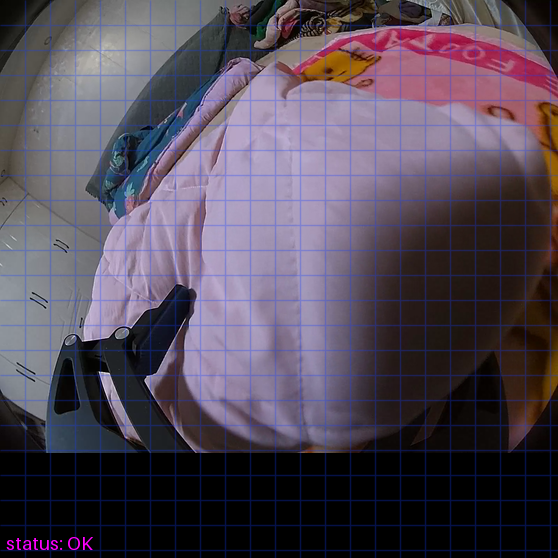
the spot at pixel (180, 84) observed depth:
132.5 centimeters
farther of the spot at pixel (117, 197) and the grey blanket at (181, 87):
the grey blanket at (181, 87)
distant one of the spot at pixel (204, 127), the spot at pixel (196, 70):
the spot at pixel (196, 70)
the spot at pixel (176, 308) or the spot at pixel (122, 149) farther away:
the spot at pixel (122, 149)
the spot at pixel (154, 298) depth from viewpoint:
11.1 centimeters
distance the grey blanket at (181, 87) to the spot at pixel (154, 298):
185.5 centimeters
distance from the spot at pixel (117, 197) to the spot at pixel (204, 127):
79.1 centimeters
